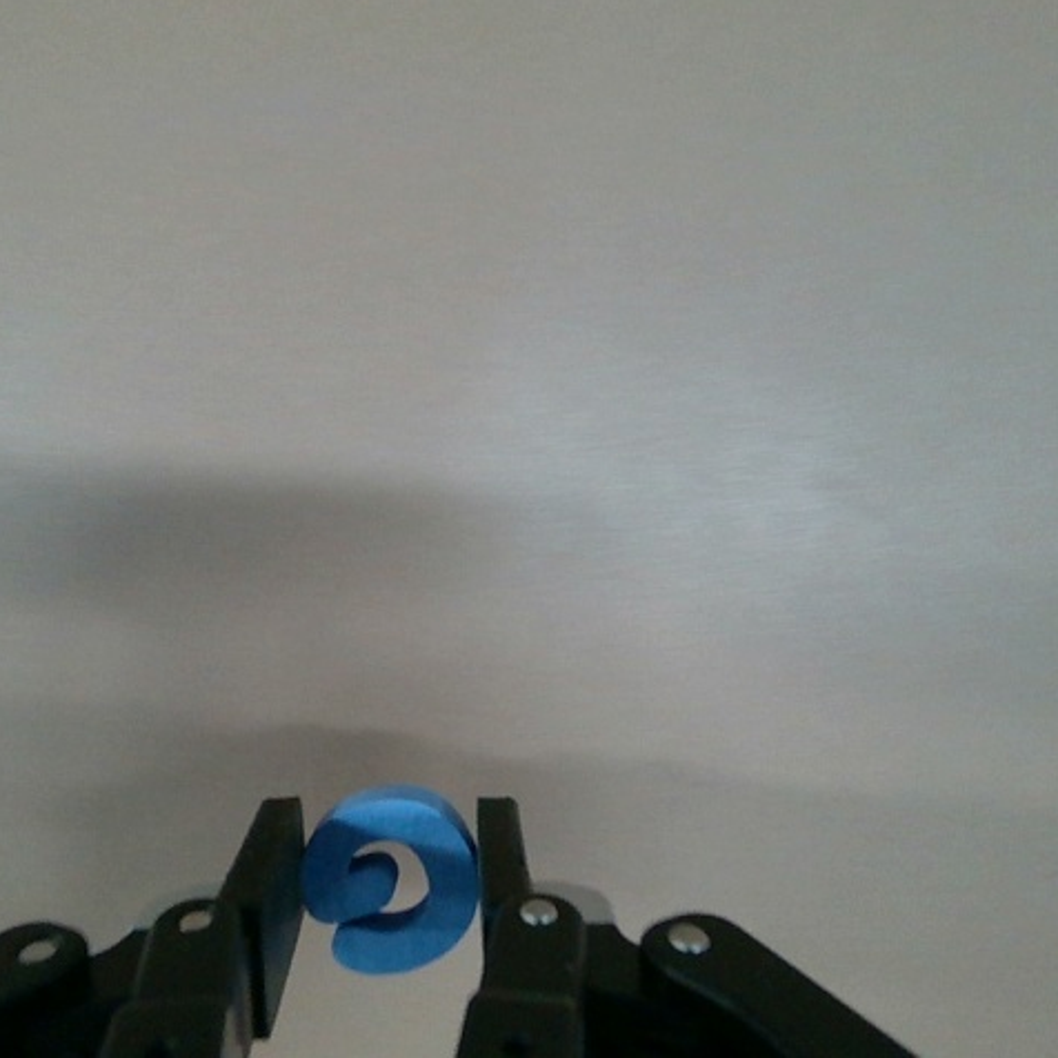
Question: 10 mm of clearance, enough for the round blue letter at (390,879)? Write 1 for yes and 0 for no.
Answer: 0

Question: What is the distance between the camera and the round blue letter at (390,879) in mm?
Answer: I'd estimate 150 mm.

